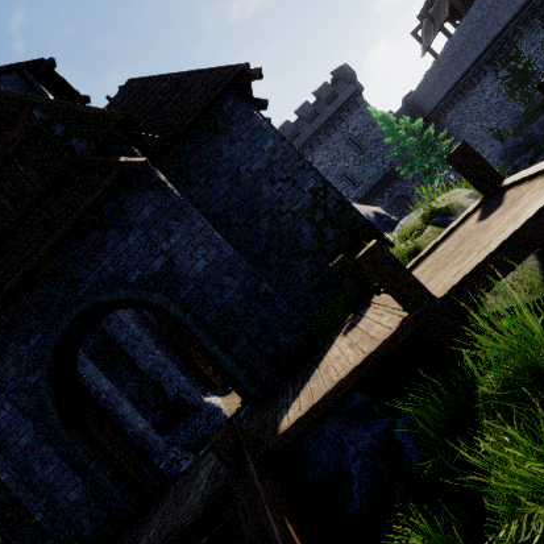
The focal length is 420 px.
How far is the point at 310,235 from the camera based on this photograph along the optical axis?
11.0 meters

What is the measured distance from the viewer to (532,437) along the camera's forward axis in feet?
12.1

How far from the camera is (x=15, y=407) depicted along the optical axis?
26.4 feet

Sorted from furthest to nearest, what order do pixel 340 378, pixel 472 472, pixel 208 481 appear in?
pixel 208 481, pixel 340 378, pixel 472 472

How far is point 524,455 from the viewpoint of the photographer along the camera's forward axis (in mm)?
3278

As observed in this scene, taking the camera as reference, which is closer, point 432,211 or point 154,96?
point 432,211

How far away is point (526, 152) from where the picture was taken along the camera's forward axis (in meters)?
27.7

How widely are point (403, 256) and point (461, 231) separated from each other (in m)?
1.92

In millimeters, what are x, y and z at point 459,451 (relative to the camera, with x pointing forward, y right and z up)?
(4025, 1718, -1669)

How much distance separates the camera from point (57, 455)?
315 inches

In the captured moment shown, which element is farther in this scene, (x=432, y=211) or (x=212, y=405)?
(x=212, y=405)

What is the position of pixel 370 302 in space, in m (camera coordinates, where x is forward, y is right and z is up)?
(7.87, 1.76, -0.56)

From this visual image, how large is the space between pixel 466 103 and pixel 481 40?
7957 mm

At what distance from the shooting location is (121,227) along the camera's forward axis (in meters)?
8.09

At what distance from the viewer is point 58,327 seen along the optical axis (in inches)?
308

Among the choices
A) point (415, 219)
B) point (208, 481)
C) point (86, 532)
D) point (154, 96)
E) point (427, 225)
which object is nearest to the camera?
point (208, 481)

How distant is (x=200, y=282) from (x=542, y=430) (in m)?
5.81

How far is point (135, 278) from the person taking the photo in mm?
8061

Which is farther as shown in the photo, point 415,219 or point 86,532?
point 415,219

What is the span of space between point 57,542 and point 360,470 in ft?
34.0

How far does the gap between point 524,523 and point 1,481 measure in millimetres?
13104

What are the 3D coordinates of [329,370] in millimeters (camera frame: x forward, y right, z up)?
(6141, 812, -1433)

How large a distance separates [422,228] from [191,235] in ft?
17.3
